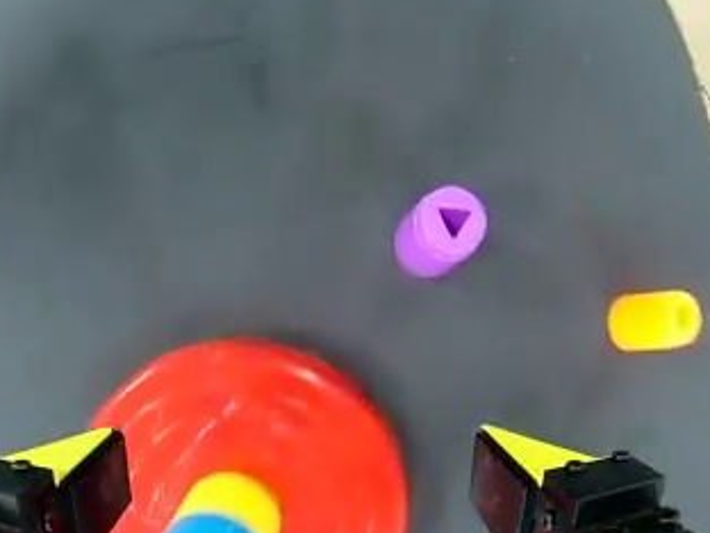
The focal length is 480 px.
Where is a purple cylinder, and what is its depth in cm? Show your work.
Position in the image: (442, 231)
Edges: (414, 206), (466, 258)
Apparent span = √((466 − 414)² + (258 − 206)²) = 74 px
Physical span ≈ 3.0 cm
Depth = focal length × physical span / apparent span = 480 × 3.0 / 74 = 19.5 cm
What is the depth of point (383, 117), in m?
0.251
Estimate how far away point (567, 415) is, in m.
0.226
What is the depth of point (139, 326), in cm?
24.0
